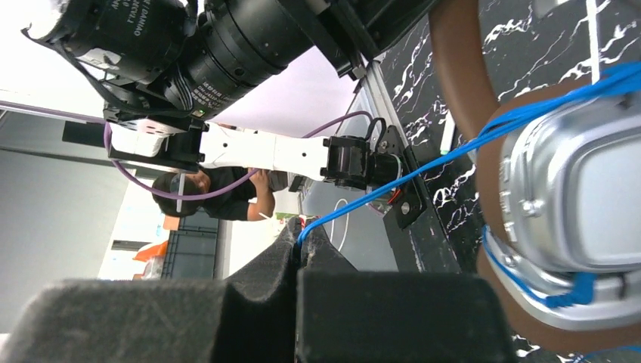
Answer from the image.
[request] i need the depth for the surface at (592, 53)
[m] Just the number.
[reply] 0.304
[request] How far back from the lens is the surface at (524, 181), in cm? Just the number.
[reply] 11.9
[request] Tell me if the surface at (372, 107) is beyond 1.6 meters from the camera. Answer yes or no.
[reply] no
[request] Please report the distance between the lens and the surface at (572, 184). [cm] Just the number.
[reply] 11.0
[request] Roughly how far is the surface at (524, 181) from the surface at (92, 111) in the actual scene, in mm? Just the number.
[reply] 846
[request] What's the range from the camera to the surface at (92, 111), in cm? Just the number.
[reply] 71.5
